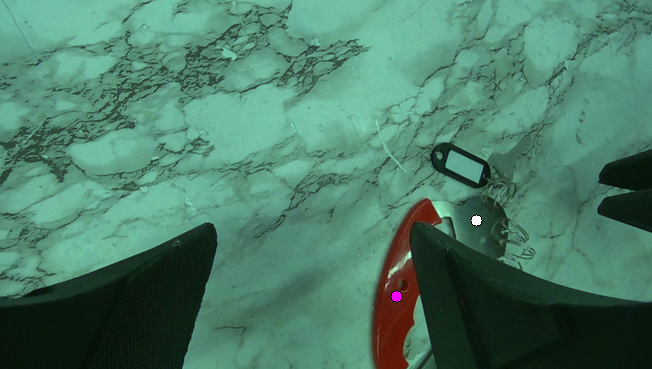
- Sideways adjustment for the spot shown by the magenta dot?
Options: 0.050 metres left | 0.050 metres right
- 0.050 metres right
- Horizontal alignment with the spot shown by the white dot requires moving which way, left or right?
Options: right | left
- right
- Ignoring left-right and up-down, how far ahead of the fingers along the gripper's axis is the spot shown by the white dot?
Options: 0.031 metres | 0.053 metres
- 0.053 metres
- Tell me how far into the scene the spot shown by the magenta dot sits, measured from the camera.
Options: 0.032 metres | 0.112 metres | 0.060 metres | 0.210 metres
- 0.210 metres
